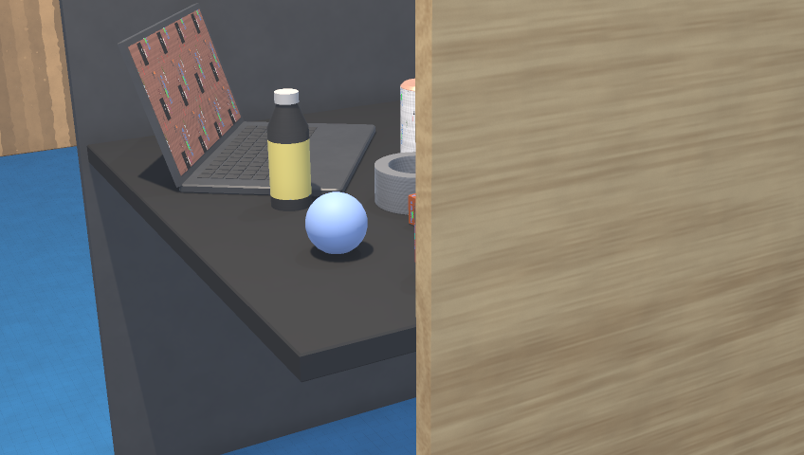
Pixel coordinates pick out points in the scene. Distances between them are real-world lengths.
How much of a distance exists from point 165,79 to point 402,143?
0.331 m

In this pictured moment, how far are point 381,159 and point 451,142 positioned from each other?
0.690m

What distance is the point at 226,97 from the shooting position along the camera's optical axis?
161.1 centimetres

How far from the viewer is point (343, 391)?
6.486 feet

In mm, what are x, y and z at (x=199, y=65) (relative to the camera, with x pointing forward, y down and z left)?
(1538, -238, 298)

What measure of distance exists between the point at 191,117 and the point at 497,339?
2.786 ft

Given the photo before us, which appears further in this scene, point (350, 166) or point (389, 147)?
point (389, 147)

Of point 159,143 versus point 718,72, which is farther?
point 159,143

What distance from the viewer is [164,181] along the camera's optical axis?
141.7 cm

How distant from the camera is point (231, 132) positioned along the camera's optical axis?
1597mm

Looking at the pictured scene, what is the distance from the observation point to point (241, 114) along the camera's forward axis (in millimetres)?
1659

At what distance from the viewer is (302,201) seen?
130.4 centimetres

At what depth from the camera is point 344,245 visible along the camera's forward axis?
3.740 ft

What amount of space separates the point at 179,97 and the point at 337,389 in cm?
74.2

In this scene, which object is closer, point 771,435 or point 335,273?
point 771,435

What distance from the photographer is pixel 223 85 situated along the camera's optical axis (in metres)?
1.612

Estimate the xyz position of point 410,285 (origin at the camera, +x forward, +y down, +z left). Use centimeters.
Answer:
(108.6, 6.1, -0.8)
